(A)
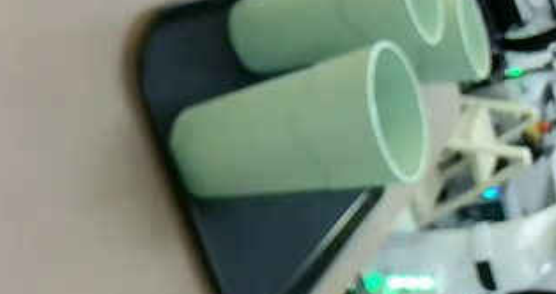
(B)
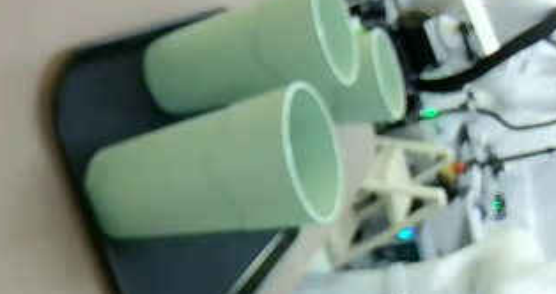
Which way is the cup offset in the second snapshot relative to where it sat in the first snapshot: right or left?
left

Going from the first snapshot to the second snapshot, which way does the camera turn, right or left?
right

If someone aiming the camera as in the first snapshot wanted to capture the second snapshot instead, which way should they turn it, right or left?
right

